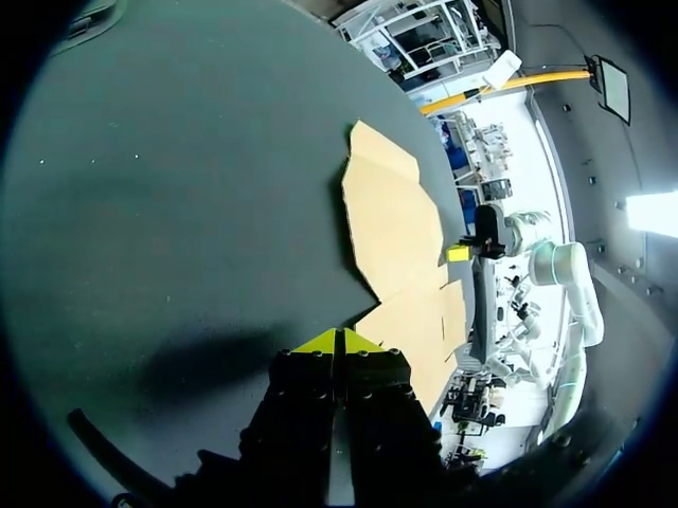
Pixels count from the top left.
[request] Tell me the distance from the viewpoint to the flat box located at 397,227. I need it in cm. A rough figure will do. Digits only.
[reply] 24
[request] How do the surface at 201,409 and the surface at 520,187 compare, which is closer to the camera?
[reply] surface at 201,409
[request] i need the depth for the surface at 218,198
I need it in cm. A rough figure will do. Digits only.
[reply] 10
